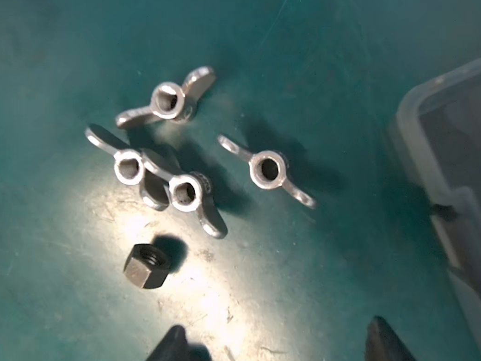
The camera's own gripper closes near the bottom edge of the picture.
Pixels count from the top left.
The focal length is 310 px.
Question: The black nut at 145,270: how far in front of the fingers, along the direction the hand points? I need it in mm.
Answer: 53 millimeters.

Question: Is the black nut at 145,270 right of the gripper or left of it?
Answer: Left.

